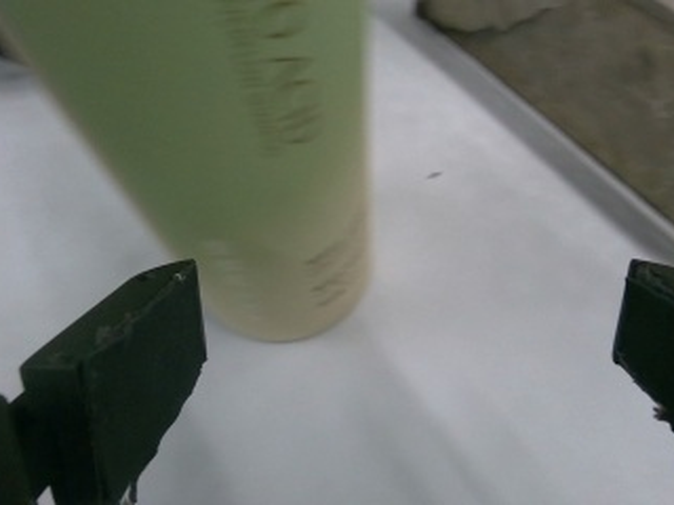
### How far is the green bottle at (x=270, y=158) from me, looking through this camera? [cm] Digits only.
10.6

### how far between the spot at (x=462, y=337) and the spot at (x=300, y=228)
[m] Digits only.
0.097

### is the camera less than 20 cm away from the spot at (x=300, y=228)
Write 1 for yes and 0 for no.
1

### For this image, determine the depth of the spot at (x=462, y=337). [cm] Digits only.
18.9

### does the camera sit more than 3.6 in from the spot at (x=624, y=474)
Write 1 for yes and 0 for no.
1

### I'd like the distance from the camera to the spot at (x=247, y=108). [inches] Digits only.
3.7

